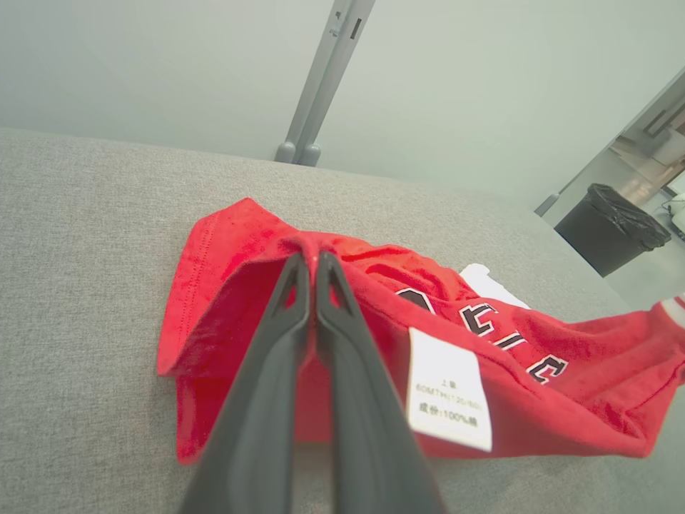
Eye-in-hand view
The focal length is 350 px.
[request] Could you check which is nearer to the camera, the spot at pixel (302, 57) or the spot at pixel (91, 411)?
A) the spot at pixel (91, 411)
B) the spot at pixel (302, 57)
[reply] A) the spot at pixel (91, 411)
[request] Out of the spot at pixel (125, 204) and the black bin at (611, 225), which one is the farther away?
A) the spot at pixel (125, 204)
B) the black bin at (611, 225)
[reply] B) the black bin at (611, 225)
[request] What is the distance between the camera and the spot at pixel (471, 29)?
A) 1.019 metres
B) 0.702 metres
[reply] B) 0.702 metres
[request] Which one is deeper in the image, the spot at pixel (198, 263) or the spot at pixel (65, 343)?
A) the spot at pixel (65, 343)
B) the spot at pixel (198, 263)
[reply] B) the spot at pixel (198, 263)
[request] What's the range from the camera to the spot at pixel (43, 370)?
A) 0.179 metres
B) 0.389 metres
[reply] A) 0.179 metres
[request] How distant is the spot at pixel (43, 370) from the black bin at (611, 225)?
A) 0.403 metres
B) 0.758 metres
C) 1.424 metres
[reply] C) 1.424 metres
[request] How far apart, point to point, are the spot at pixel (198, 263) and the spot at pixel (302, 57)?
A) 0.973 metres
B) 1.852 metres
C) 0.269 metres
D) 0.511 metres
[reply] D) 0.511 metres
